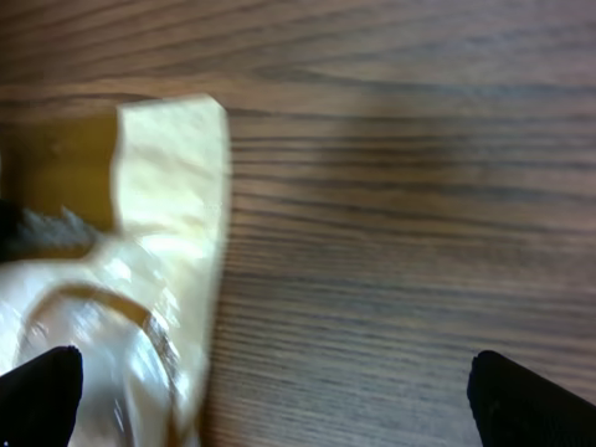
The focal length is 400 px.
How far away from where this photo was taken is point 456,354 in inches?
5.47

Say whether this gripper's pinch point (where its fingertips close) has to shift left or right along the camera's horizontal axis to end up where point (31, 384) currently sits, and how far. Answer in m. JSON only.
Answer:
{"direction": "left", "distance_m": 0.046}

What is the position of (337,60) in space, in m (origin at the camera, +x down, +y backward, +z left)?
(-0.054, -0.133, -0.013)

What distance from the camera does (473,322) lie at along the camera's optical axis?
0.136 m

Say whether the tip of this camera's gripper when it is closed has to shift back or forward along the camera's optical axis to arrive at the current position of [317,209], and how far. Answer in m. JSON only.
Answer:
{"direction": "forward", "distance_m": 0.048}

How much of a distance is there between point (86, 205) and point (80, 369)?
93 millimetres

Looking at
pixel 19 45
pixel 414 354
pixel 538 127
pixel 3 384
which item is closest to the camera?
pixel 3 384

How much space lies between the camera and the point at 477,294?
0.134 metres

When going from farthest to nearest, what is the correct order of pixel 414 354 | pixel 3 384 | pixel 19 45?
pixel 19 45 > pixel 414 354 > pixel 3 384

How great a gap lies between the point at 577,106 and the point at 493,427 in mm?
92

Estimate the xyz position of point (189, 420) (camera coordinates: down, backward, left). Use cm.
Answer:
(8.4, -17.0, 4.7)

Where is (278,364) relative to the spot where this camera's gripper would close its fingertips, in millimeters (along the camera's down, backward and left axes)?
(20, -62, 3)

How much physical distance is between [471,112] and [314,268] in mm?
72

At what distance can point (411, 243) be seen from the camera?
0.137 m

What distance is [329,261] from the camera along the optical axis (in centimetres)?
14.5

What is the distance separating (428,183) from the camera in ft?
0.434

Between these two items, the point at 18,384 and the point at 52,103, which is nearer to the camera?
the point at 18,384

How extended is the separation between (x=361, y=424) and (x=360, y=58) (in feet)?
0.427

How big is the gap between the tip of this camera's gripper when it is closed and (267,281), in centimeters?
5.9

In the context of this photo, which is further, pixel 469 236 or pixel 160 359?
pixel 160 359

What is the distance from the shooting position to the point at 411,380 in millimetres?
144

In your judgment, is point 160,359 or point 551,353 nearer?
point 551,353

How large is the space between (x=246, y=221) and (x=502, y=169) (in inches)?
3.42

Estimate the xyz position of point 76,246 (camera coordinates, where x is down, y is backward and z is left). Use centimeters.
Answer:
(1.0, -16.9, 9.6)

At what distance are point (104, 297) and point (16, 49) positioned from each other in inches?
4.42

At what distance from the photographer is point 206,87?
14.6cm

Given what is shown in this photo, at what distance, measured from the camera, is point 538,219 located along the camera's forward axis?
12.6cm
